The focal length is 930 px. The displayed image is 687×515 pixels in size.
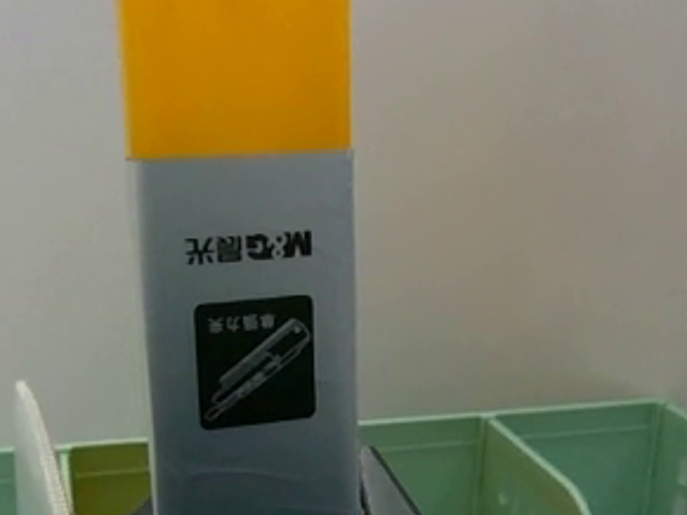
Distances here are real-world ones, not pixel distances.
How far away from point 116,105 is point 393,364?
17.0cm

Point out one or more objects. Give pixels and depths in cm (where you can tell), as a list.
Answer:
- rack (598, 494)
- file (239, 258): 8.0 cm
- white sheet (38, 471)

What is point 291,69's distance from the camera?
0.080 meters

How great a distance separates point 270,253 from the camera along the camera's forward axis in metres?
0.081

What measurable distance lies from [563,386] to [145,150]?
0.344m

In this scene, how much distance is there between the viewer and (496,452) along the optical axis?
340 mm

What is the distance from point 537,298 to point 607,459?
7.3 centimetres

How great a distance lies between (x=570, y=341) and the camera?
15.44 inches

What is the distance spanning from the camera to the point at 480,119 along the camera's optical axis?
0.382 metres

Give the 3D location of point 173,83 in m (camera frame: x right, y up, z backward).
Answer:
(-0.014, 0.014, -0.077)

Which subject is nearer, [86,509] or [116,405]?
[86,509]

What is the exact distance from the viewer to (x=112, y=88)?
1.370ft

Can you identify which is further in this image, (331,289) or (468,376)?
(468,376)

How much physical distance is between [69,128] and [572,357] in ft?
0.809

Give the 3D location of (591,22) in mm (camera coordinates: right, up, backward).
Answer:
(94, 88, -364)

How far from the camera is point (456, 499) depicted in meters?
0.349

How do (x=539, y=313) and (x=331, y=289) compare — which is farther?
(x=539, y=313)

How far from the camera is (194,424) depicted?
0.270 ft
